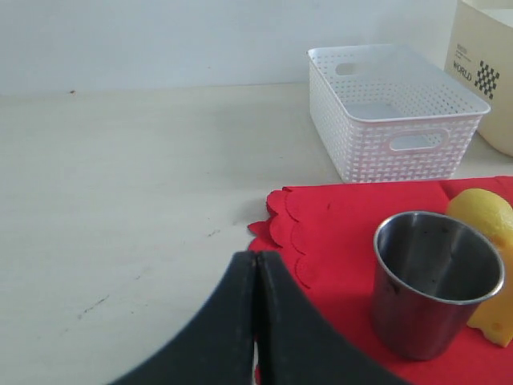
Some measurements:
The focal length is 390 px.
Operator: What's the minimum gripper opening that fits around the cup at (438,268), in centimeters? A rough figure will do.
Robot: I'd say 10 centimeters.
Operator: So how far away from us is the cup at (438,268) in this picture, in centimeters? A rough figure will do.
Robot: About 29 centimeters.
